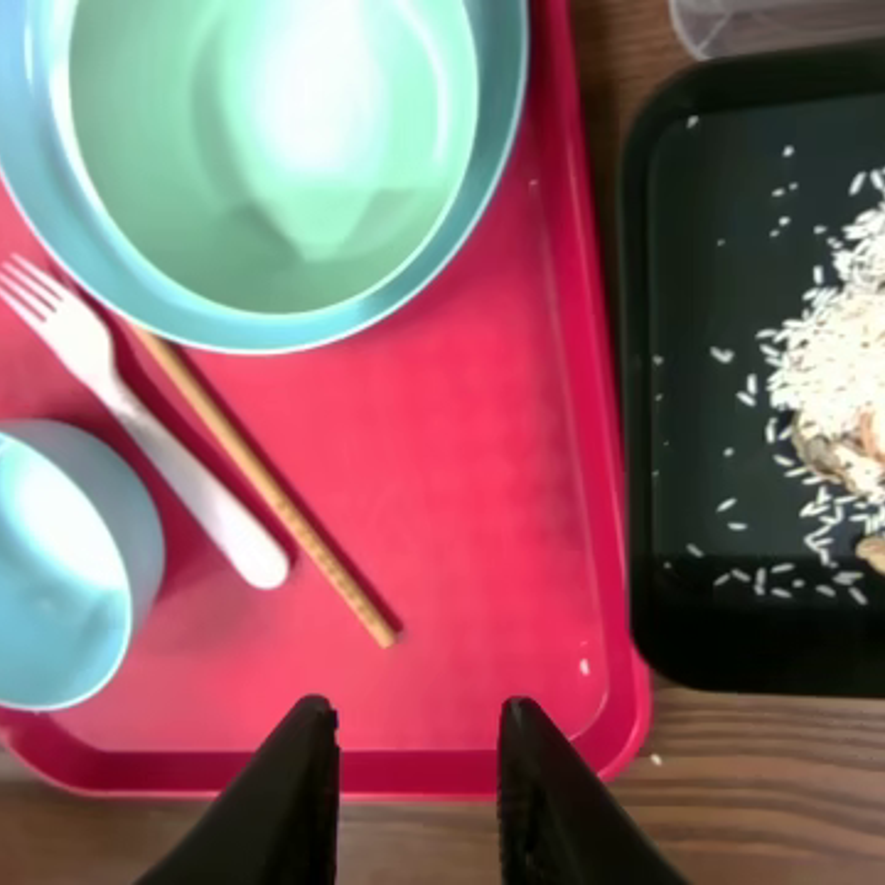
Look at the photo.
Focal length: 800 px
The separation between the fingertips and the bowl @ 11,524 measures 31 centimetres.
Measured from the fingertips, the red tray @ 436,428 is 20 centimetres away.
